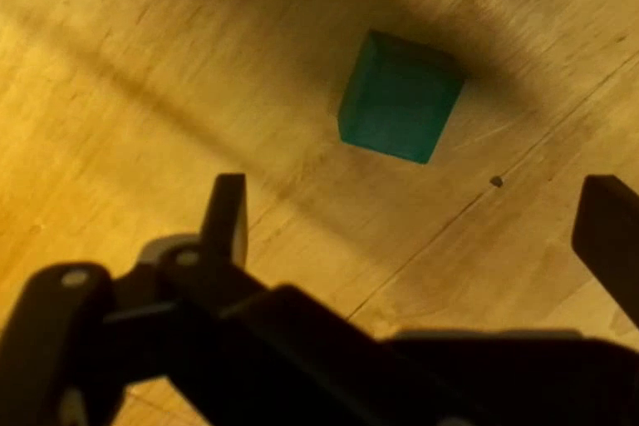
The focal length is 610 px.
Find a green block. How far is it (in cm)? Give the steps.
Position in the image: (404, 103)
Opposite edges: (381, 153), (419, 44)
Size in the image = √((419 − 381)² + (153 − 44)²) = 115 px
Physical size ≈ 4.3 cm
Depth = focal length × physical size / size in the image = 610 × 4.3 / 115 = 22.8 cm
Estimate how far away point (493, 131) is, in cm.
25.0
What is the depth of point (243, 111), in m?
0.248
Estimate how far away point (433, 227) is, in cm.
27.0
